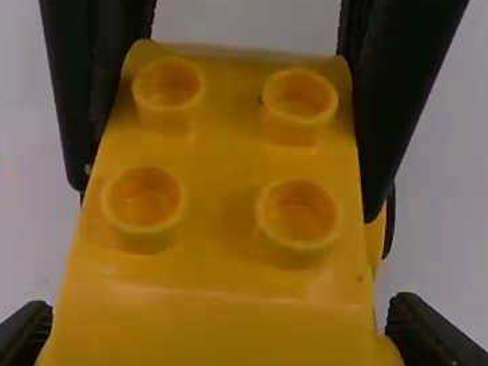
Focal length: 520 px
Fingertips: closer than 9 cm to the yellow block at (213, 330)? Write 1 for yes and 0 for no.
1
